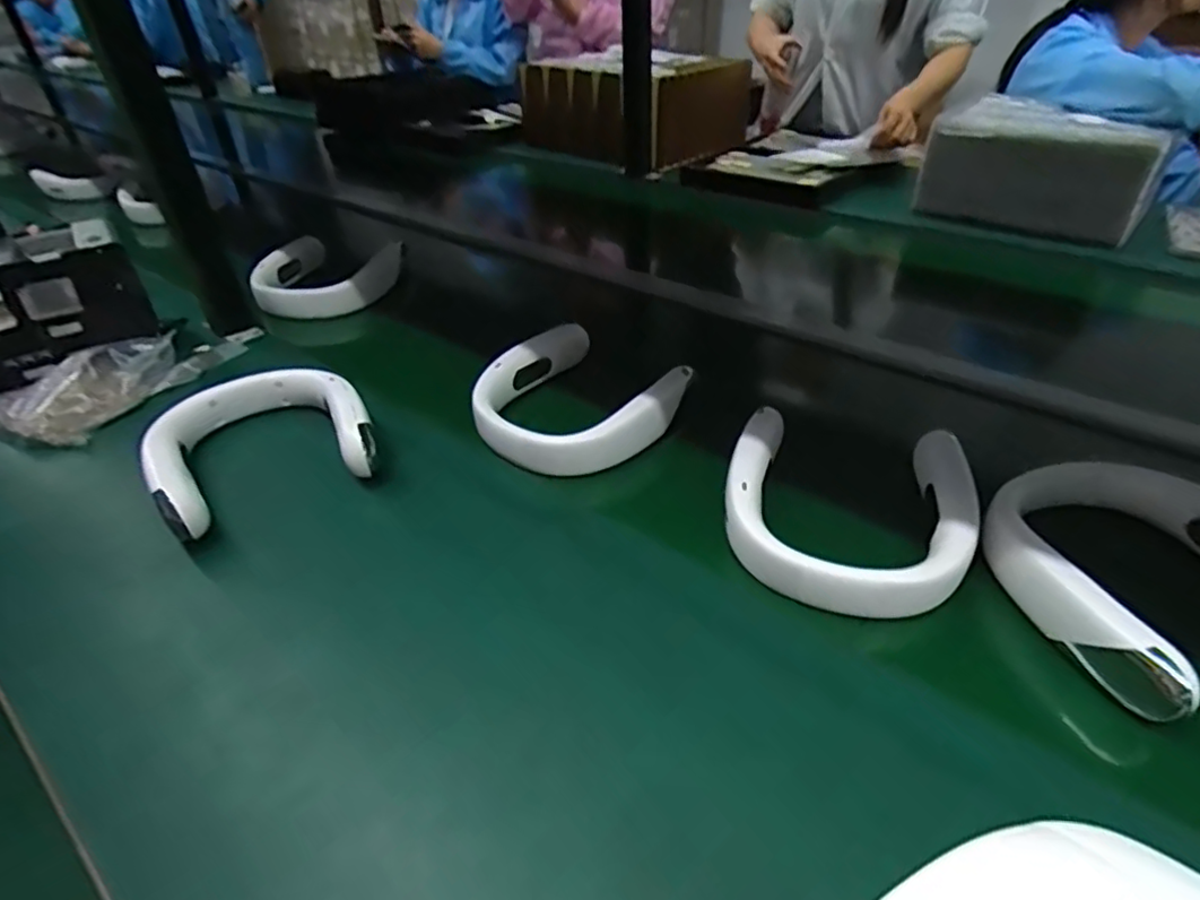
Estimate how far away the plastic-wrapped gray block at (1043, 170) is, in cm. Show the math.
Edges: (925, 149), (1154, 198)
True span ≈ 39.6 cm
Span in pixels = √((1154 - 925)² + (198 - 149)²) = 234 px
Focal length ≈ 670 px
Depth = focal length · true span / span in pixels = 670 · 39.6 / 234 = 113.4 cm
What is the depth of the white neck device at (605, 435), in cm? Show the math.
Edges: (471, 393), (685, 393)
True span ≈ 22.0 cm
Span in pixels = 685 - 471 = 214 px
Depth = focal length · true span / span in pixels = 670 · 22.0 / 214 = 68.9 cm
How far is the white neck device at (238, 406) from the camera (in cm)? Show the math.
Edges: (145, 484), (365, 405)
True span ≈ 21.8 cm
Span in pixels = √((365 - 145)² + (484 - 405)²) = 234 px
Depth = focal length · true span / span in pixels = 670 · 21.8 / 234 = 62.4 cm
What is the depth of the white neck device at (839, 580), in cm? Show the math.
Edges: (725, 511), (979, 511)
True span ≈ 20.9 cm
Span in pixels = 979 - 725 = 254 px
Depth = focal length · true span / span in pixels = 670 · 20.9 / 254 = 55.1 cm
